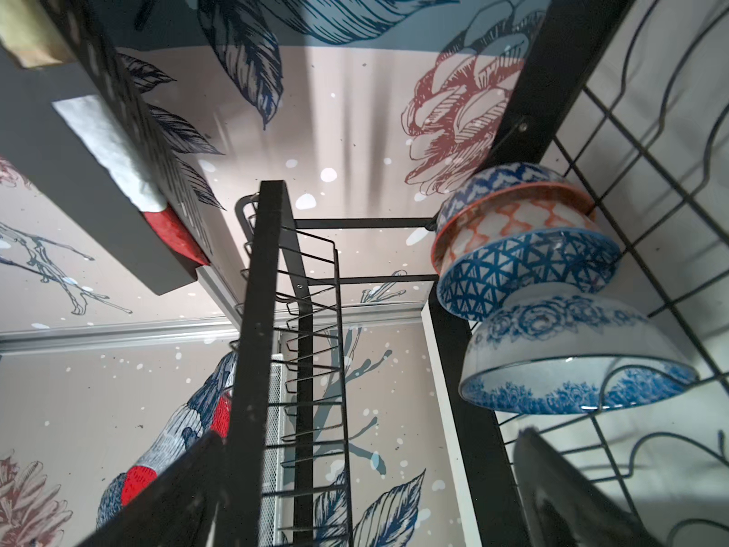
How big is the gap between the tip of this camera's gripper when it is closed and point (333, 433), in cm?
62.2

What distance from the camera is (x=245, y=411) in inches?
5.75

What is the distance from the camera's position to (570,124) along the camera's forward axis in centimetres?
21.6

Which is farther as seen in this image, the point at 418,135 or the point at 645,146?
the point at 418,135

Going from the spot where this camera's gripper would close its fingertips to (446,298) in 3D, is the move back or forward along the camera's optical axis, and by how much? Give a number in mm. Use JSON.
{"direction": "forward", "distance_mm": 141}

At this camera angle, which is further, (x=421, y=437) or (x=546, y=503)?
(x=421, y=437)

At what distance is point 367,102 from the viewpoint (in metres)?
0.342

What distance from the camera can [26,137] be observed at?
161mm

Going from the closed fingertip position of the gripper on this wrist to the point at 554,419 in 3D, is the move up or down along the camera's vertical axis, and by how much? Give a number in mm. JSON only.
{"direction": "down", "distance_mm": 70}

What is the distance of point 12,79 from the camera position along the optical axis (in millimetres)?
143

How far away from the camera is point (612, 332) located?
13.8 centimetres

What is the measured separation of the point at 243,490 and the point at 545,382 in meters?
0.209

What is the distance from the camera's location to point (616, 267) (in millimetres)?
192

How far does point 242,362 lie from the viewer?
15.8cm

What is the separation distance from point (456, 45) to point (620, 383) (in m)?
0.303

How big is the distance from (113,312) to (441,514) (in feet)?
2.554

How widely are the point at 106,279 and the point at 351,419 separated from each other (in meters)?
0.540

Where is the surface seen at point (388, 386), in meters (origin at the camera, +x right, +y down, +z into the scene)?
(0.057, 0.241, 0.705)

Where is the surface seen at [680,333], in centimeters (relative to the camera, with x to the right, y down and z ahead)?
(16.7, 3.0, 15.9)

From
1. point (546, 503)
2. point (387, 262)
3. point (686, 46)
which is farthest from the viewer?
point (387, 262)

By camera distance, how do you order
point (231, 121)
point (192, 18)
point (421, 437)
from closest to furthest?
point (192, 18)
point (231, 121)
point (421, 437)

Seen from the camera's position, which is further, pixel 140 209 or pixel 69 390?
pixel 69 390

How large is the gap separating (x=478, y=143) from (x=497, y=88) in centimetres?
6.7

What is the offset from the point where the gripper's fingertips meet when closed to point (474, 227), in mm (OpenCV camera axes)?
(70, -77, 101)

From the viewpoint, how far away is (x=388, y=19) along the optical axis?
0.277 meters

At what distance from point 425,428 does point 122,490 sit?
601mm

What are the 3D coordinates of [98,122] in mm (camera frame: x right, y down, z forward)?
(-146, -78, 170)
